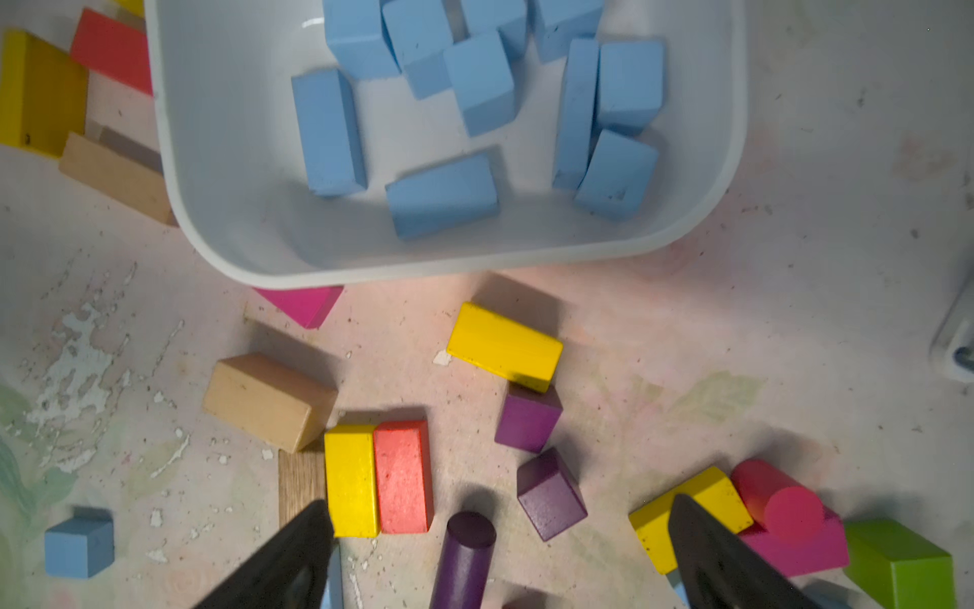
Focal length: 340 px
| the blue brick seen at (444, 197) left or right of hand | Left |
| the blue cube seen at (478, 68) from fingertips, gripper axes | 0.3 in to the left, 4.5 in up, 5.6 in forward |
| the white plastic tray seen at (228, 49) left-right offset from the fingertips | 5.4 in to the left |
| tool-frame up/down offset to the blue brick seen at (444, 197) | 2.3 in up |
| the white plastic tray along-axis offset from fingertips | 5.9 in |
